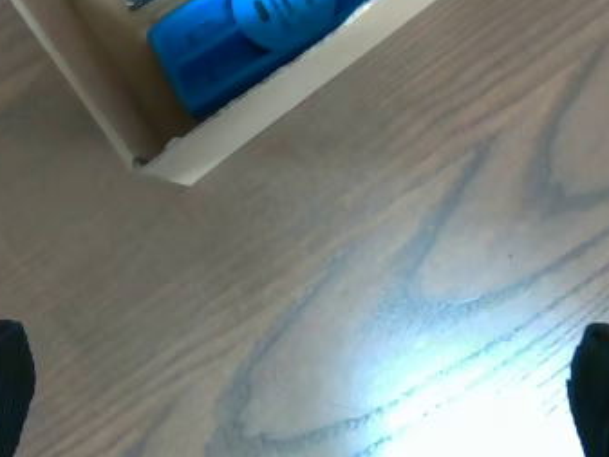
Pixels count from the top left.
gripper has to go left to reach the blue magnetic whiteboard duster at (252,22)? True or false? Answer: true
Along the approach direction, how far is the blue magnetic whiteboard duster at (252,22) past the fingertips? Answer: About 22.8 cm, forward only.
